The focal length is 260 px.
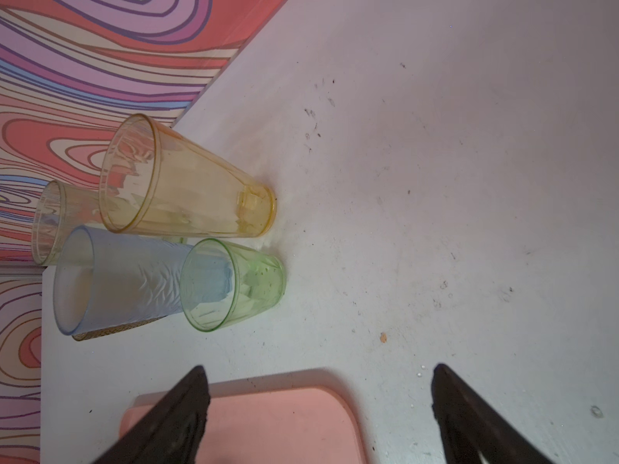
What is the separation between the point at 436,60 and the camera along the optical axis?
220 millimetres

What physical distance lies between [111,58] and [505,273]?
51.4 cm

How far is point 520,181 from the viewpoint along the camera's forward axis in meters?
0.179

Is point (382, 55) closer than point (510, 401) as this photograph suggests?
No

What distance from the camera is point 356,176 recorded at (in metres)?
0.247

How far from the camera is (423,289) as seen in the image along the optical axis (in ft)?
0.671

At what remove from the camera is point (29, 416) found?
23.89 inches

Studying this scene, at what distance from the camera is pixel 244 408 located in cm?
28.0

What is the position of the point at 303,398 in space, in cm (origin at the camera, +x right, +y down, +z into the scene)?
(-0.5, 14.7, 24.5)

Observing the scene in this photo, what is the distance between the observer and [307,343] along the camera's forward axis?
0.253 meters

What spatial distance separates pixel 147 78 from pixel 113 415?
49.7 centimetres

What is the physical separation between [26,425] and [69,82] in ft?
2.334

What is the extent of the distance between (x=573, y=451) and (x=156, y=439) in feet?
0.736

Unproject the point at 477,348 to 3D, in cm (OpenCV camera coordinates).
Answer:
(11.9, 7.7, 18.1)

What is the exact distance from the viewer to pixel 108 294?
0.206 metres

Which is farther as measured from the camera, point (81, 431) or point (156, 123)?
point (81, 431)

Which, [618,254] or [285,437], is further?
[285,437]
